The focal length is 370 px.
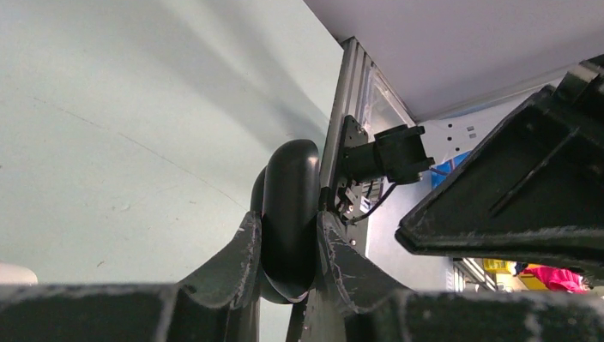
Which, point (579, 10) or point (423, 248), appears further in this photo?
point (579, 10)

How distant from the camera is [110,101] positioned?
355 millimetres

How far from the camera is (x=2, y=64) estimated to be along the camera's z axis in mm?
294

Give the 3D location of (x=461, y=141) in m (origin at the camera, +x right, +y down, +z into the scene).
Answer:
(0.221, -0.042, 0.514)

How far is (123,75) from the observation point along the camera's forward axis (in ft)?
1.224

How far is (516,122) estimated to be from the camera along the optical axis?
6.42 inches

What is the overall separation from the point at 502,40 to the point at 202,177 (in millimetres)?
667

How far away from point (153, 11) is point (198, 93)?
10.4cm

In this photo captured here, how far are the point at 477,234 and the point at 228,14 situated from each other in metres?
0.474

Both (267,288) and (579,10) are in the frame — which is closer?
(267,288)

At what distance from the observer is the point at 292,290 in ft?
0.450

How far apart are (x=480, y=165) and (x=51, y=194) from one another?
31.6 centimetres

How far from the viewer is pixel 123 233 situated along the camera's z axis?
0.336 m

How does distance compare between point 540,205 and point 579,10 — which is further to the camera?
point 579,10

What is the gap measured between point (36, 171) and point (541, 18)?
82.7 cm

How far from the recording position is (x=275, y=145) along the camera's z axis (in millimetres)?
527

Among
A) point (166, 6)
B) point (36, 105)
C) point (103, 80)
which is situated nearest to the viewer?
point (36, 105)

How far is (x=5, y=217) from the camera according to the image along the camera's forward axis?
0.892ft

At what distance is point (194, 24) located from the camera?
463 mm

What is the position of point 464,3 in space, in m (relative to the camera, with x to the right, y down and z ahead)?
(0.305, -0.316, 0.693)

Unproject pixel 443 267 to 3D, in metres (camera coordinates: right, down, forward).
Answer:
(0.337, 0.229, 0.879)

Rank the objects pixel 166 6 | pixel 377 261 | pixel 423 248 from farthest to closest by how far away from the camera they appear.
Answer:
pixel 377 261 > pixel 166 6 > pixel 423 248

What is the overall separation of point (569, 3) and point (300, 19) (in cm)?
48.1
